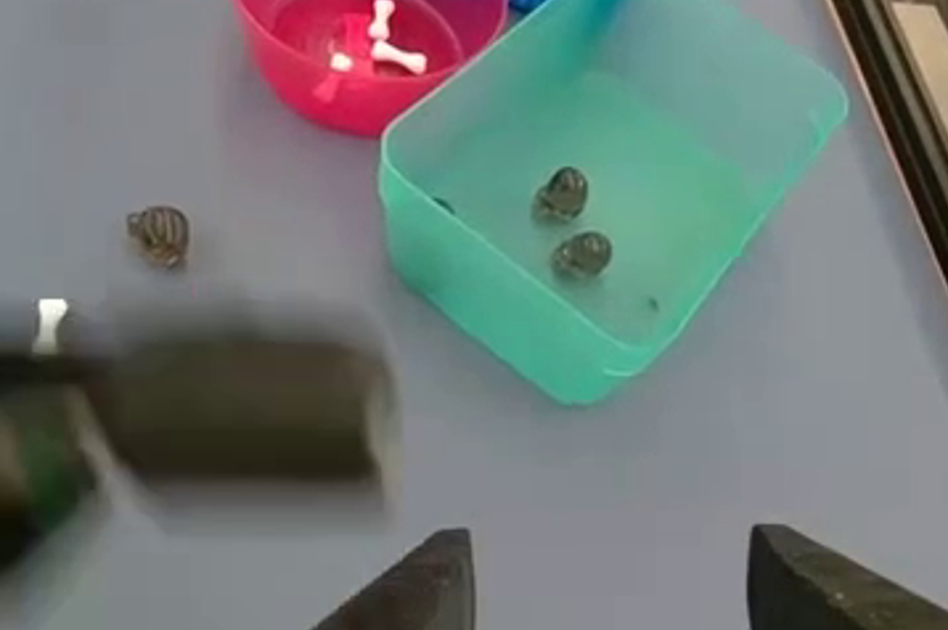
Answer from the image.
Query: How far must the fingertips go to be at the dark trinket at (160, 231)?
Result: 27.9 centimetres.
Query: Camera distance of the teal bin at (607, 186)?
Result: 40.2 centimetres.
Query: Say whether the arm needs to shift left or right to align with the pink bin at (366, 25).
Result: Left.
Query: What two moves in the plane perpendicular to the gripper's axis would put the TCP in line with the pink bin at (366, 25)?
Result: 8.7 centimetres left, 9.5 centimetres up.
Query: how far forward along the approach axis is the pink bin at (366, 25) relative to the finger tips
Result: 34.7 centimetres.
